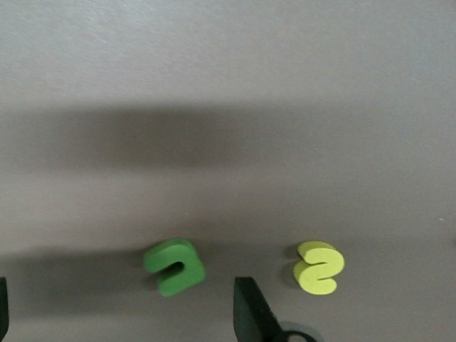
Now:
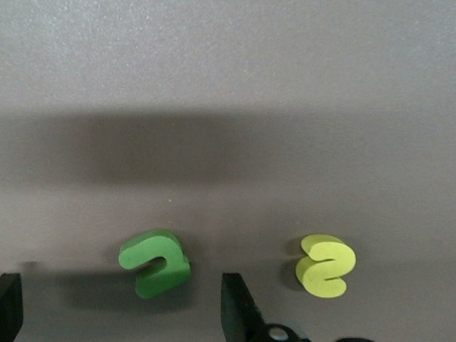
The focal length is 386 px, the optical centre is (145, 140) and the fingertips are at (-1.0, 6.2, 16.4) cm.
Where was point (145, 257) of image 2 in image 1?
[166, 263]
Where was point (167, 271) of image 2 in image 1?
[184, 274]
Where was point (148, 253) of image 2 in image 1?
[168, 259]
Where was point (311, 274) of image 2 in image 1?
[307, 274]
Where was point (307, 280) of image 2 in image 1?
[303, 279]
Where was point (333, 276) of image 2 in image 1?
[325, 276]
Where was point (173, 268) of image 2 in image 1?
[190, 271]
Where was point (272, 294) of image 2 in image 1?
[273, 292]
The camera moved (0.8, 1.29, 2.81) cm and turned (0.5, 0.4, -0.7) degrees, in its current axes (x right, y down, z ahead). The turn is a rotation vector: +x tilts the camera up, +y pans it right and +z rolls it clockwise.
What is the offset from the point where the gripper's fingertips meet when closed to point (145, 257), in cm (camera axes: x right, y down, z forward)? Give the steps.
Same point in image 1: (166, 263)
Lens distortion: small
With the camera's turn undone = (166, 263) rotated by (-0.5, -0.4, 0.7) degrees = (162, 267)
Parallax in x = 162 - 145 = 17 px
Pixels from centre = 162 - 145 = 17 px
Depth = (focal length · move right - pixels from centre · move ahead) / parallax = (386 · 0.8 - 17 · 2.81) / 17 = (308.8 - 47.77) / 17 = 261.03 / 17 = 15.4 cm
Right of the camera = (x - centre x) · depth / focal length = (145 - 145) · 15.4 / 386 = 0.0 cm
Down from the camera = (y - centre y) · depth / focal length = (257 - 140) · 15.4 / 386 = 4.7 cm
Offset = (right, down, depth) - fingertips = (0.0, 4.7, 15.4) - (-1.0, 6.2, 16.4) = (1.0, -1.5, -1.0) cm
Is that point where the fingertips would close? maybe
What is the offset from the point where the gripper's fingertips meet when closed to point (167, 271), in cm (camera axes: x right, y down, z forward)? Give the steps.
Same point in image 1: (184, 274)
Lens distortion: small
With the camera's turn undone = (184, 274) rotated by (-0.5, -0.4, 0.7) degrees = (180, 278)
Parallax in x = 180 - 167 = 13 px
Pixels from centre = 180 - 145 = 35 px
Depth = (focal length · move right - pixels from centre · move ahead) / parallax = (386 · 0.8 - 35 · 2.81) / 13 = (308.8 - 98.35) / 13 = 210.45 / 13 = 16.2 cm
Right of the camera = (x - centre x) · depth / focal length = (167 - 145) · 16.2 / 386 = 0.9 cm
Down from the camera = (y - centre y) · depth / focal length = (271 - 140) · 16.2 / 386 = 5.5 cm
Offset = (right, down, depth) - fingertips = (0.9, 5.5, 16.2) - (-1.0, 6.2, 16.4) = (1.9, -0.7, -0.2) cm
Is that point where the fingertips would close? yes
